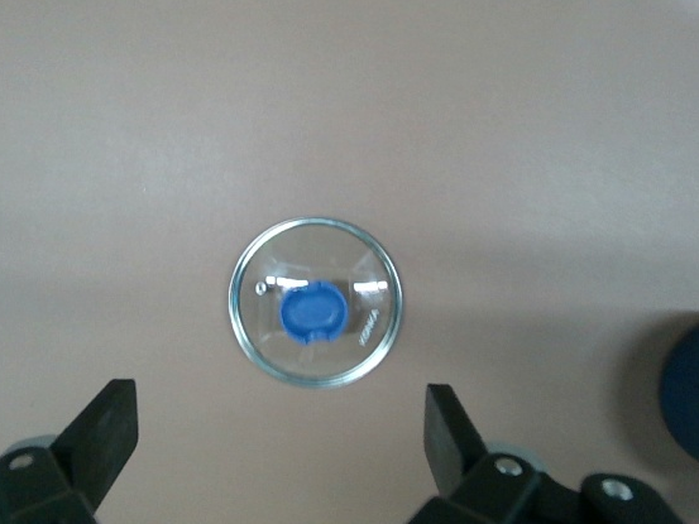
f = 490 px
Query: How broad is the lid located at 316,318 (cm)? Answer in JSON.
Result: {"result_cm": 17.2}
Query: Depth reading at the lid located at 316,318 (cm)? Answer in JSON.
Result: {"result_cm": 44.4}
